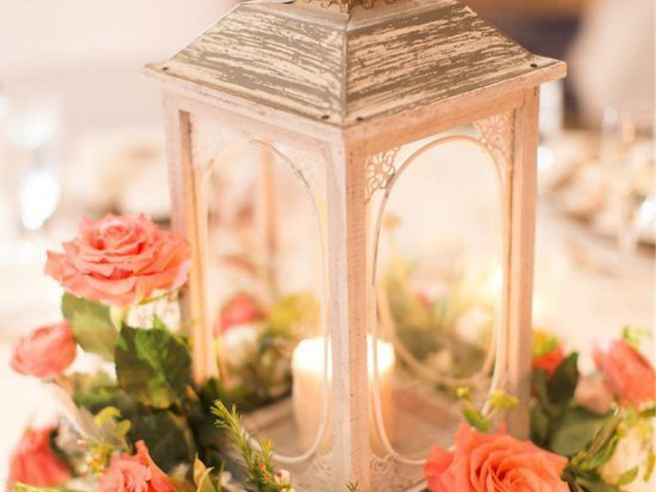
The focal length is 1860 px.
- Tell me the distance from the viewpoint to the white wooden lantern seen at (362, 192).
- 38.7 in
- The lantern glass panel seen at (434, 288): more than 90 in from the lens or not? Yes or no?
- no
- How far apart are the lantern roof seen at (351, 23) and the point at (564, 407) in real space, point to point?
- 11.3 in
- distance camera the lit candle seen at (315, 390)
- 43.1 in
- which one is more distant the point at (138, 183) or the point at (564, 407)
- the point at (138, 183)
- Could you estimate how far the lantern roof seen at (351, 23) is from the camera?
- 38.9 in
- please estimate depth for the point at (591, 426)
- 43.2 in
- Give me the range from the camera to the point at (145, 361).
- 42.3 in
